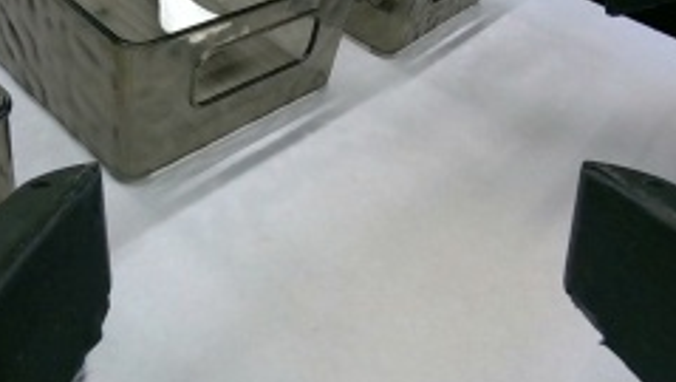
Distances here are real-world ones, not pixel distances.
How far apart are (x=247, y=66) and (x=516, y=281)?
18.9 centimetres

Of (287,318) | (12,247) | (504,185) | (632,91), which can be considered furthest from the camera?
(632,91)

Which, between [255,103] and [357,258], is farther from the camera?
[255,103]

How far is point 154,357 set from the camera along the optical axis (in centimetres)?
22.2

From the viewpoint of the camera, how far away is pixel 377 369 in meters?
0.243

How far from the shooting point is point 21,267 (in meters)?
0.068

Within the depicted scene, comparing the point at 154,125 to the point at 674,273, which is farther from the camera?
the point at 154,125

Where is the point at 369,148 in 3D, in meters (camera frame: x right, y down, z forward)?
(0.016, -0.023, 0.338)

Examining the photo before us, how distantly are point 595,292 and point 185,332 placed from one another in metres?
0.170

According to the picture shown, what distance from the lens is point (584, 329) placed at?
0.932ft

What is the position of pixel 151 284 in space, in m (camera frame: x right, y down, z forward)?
(-0.075, 0.037, 0.243)

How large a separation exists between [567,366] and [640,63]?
319 millimetres

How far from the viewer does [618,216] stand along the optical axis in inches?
3.60

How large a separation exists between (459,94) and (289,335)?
21.8 centimetres

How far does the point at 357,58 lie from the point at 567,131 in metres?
0.140

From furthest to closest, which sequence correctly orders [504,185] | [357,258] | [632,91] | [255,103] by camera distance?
[632,91] → [504,185] → [255,103] → [357,258]

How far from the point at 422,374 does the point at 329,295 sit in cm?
4.8

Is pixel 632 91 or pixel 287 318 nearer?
pixel 287 318

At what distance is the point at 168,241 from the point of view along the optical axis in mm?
259

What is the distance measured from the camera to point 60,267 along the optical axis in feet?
0.257

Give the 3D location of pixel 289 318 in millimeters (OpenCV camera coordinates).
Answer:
(-20, 51, 249)

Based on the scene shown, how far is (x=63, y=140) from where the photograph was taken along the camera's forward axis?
11.22 inches

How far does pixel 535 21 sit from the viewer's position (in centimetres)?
50.6
